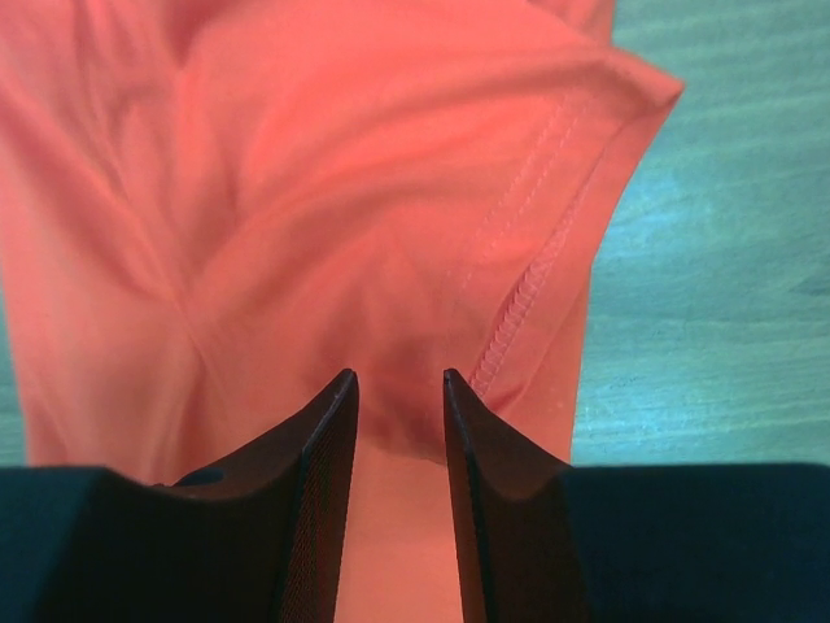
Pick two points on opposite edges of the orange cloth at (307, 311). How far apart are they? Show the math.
Actual span ≈ 20.9 cm
Opposite edges: (8, 311), (585, 311)
Span in the image = 585 - 8 = 577 px
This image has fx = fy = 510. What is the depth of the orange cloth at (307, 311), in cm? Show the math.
Distance from the camera = focal length × actual span / span in the image = 510 × 20.9 / 577 = 18.5 cm
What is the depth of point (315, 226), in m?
0.170
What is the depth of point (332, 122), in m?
0.162
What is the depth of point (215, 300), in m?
0.176
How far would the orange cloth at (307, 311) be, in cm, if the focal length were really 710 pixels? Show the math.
Distance from the camera = focal length × actual span / span in the image = 710 × 20.9 / 577 = 25.7 cm
